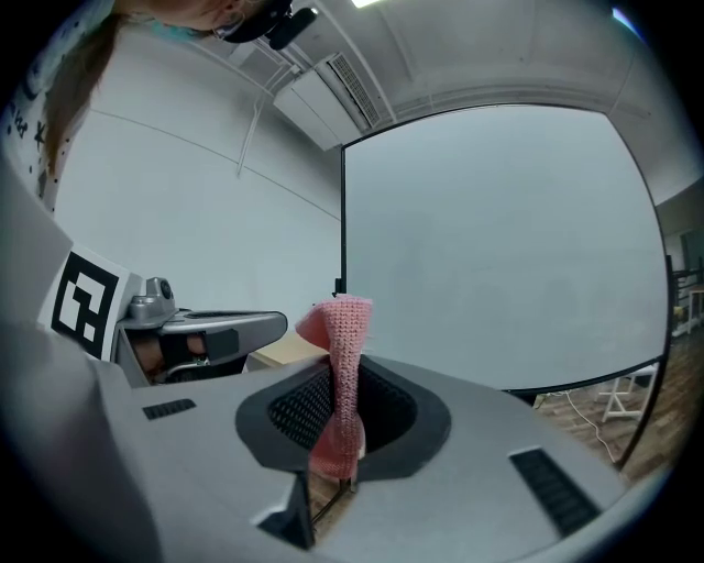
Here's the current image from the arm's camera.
Between the pink cloth at column 341, row 352 and the whiteboard at column 495, row 242, the distance is 479 mm.
From the viewpoint of this photo, the whiteboard at column 495, row 242 is 346 mm away.
The Euclidean distance from point column 448, row 332 to point column 206, row 197 measures 1570 mm.
